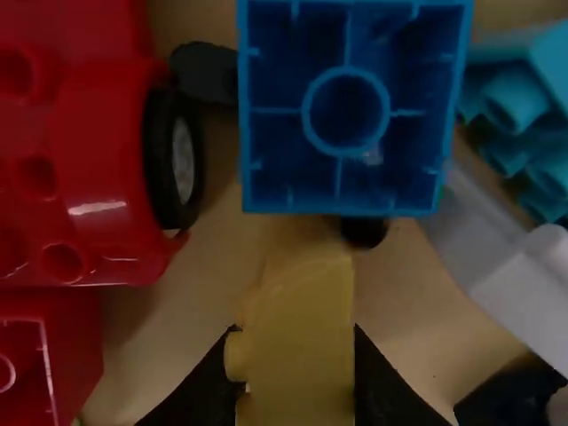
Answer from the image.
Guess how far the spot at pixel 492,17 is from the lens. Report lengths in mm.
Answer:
Maybe 75 mm.
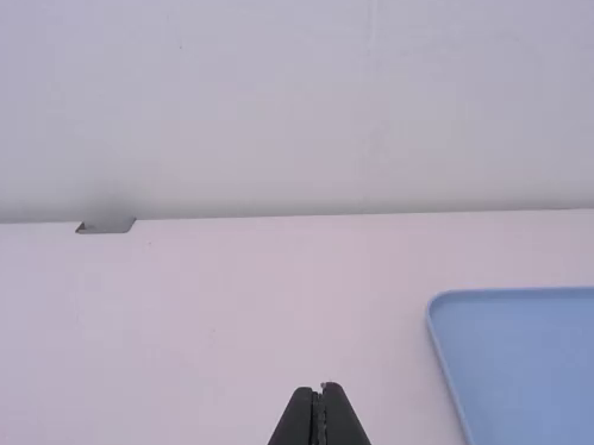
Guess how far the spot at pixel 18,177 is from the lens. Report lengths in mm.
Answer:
Maybe 590 mm.
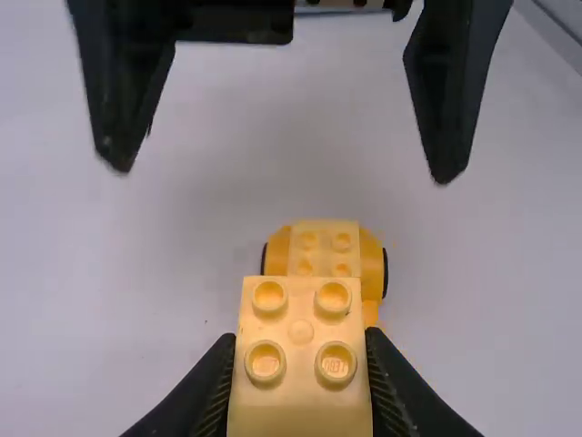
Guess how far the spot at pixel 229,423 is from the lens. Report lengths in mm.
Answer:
Maybe 80 mm.
